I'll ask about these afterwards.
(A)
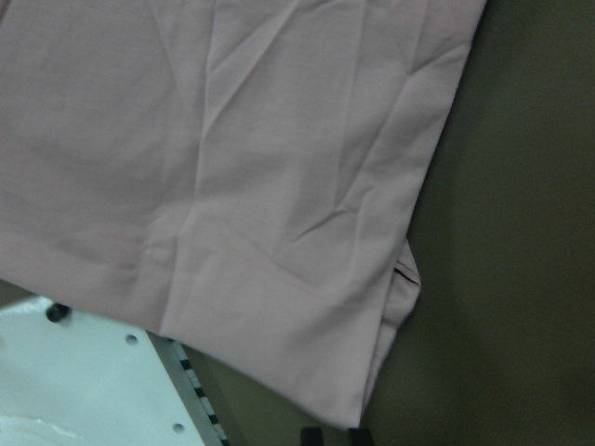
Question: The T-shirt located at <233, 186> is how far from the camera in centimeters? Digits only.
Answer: 21.2

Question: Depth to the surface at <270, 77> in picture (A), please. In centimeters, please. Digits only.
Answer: 19.8

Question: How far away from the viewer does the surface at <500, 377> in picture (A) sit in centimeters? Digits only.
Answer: 22.1

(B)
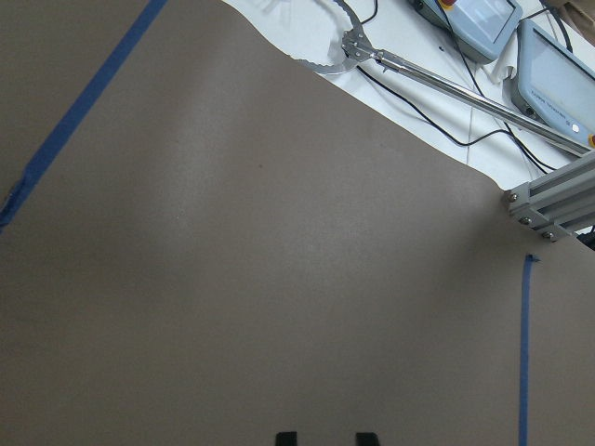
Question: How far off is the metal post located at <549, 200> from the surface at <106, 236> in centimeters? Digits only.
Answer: 37.4

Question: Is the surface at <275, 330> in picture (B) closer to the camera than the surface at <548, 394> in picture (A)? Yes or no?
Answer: No

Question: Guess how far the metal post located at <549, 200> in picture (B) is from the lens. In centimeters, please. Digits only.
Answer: 39.8

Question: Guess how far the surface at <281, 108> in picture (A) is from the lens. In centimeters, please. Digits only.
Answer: 20.0

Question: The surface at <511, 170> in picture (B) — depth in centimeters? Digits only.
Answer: 65.3

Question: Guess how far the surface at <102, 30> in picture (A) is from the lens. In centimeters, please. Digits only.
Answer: 20.2

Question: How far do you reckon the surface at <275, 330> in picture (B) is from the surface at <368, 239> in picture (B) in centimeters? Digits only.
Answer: 11.0

